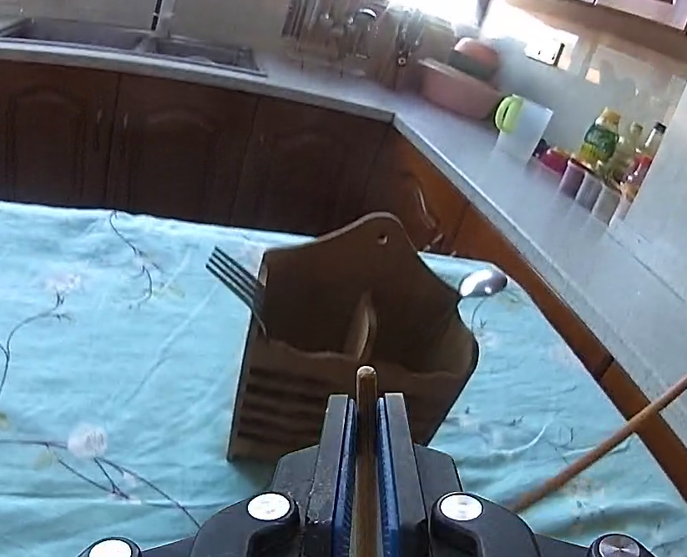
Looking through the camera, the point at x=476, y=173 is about 102.9 cm away.
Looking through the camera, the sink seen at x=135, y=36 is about 136.0 cm away.
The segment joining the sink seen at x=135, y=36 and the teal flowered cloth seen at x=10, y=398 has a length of 138.5 cm.
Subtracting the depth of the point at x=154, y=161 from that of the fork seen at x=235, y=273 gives -94.2 cm.
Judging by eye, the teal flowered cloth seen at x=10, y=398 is 32.0 cm from the camera.
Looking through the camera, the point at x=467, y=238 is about 95.5 cm away.
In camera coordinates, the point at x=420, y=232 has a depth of 112.9 cm.
